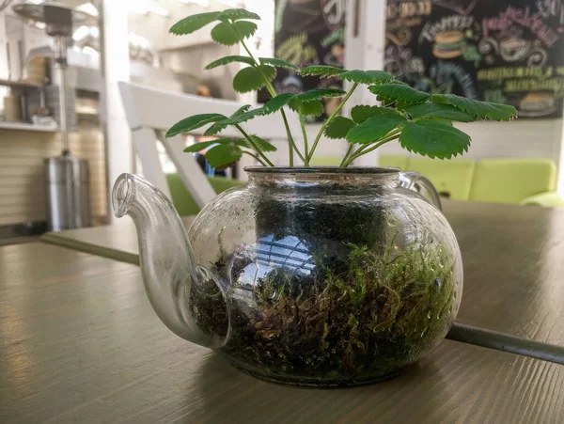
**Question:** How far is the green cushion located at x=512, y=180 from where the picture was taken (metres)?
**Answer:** About 4.773 metres.

